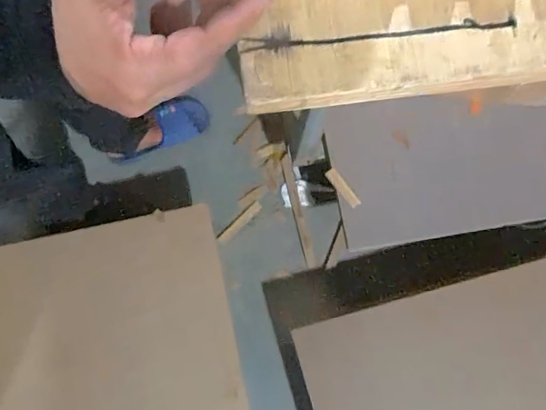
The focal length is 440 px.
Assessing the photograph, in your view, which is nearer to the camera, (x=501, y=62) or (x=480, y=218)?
(x=501, y=62)

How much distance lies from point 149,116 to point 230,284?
42.7 cm

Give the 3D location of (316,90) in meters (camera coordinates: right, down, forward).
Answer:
(0.021, -0.057, 0.224)

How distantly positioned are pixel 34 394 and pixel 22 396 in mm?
23

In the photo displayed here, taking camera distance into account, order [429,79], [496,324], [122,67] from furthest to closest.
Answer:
1. [496,324]
2. [429,79]
3. [122,67]

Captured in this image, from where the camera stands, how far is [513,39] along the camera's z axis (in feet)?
0.77

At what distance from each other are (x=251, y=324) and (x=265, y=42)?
82.5cm

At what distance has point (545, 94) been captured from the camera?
3.055 ft

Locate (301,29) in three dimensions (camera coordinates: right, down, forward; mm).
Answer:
(14, -90, 229)

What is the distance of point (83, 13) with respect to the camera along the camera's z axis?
0.19 metres

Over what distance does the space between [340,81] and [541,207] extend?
0.87 m

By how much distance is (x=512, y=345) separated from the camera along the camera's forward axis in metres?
1.18

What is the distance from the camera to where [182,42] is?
207 mm

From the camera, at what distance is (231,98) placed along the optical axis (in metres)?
1.07

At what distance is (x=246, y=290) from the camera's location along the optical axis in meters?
1.00

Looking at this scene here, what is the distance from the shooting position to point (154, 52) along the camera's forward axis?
20.4cm

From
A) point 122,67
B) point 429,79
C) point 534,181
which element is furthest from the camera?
point 534,181

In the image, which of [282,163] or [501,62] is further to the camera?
[282,163]

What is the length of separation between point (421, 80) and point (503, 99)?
83.9 cm

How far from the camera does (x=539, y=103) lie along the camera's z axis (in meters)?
0.94

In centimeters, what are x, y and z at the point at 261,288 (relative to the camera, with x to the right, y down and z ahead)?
(-2.8, 19.3, 100.2)

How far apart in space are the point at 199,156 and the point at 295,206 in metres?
0.27

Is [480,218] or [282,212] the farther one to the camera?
[282,212]
